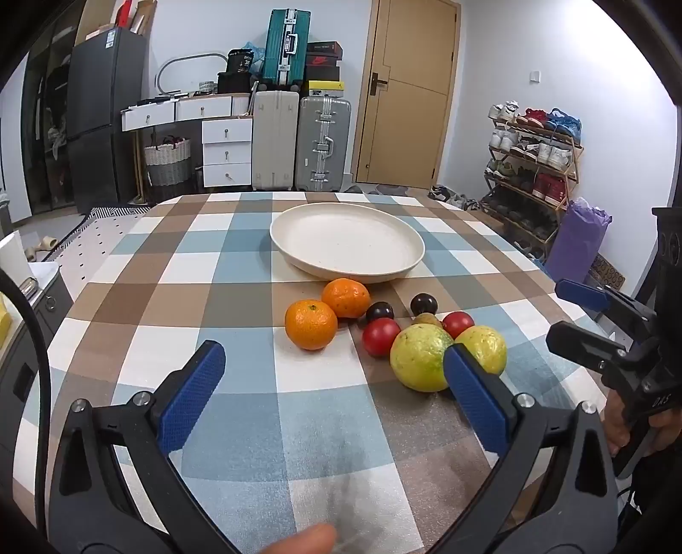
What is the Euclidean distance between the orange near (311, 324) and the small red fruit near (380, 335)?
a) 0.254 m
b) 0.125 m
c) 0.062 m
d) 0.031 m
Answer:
c)
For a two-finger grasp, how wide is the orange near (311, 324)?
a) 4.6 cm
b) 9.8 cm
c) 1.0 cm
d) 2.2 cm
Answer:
a)
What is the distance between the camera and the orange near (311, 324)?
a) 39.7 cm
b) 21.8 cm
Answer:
b)
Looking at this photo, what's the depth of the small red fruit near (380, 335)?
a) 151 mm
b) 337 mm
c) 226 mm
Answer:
c)
